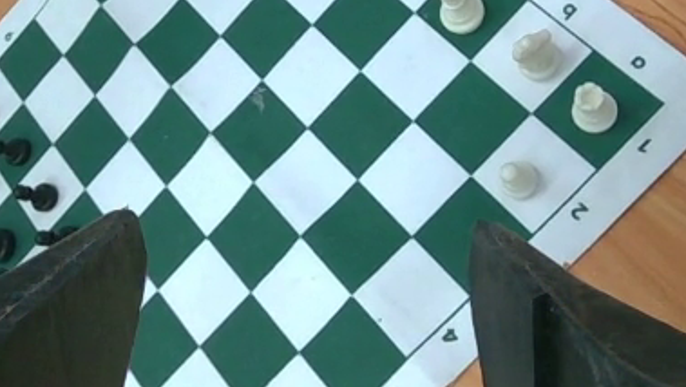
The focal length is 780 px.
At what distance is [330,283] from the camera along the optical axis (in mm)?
354

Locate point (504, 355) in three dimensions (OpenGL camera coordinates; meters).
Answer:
(0.024, -0.024, -0.119)

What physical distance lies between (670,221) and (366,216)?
0.126m

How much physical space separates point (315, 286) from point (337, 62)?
0.348 ft

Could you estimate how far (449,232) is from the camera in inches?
13.26

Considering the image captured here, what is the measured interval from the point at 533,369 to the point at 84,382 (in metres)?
0.064

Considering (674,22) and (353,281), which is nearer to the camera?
(674,22)

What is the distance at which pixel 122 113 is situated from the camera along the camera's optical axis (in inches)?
16.34

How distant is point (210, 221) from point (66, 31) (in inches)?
6.06

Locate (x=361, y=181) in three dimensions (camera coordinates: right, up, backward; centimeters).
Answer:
(0.8, 0.6, -35.6)

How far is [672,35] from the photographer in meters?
0.314

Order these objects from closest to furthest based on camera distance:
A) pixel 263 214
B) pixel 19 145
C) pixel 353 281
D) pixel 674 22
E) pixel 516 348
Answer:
pixel 516 348
pixel 674 22
pixel 353 281
pixel 263 214
pixel 19 145

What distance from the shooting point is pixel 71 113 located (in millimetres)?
429

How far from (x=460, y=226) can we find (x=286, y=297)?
0.286ft

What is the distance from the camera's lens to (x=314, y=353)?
35.2 cm

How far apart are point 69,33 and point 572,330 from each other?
409 mm

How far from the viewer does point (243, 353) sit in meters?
0.366

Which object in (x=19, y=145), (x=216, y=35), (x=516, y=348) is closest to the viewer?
(x=516, y=348)

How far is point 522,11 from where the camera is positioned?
1.112 feet

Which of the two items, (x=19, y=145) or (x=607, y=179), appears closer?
(x=607, y=179)

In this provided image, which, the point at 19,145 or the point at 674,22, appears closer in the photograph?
the point at 674,22

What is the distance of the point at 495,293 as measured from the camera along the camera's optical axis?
124mm

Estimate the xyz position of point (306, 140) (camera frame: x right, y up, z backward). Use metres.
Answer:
(-0.017, 0.026, -0.370)
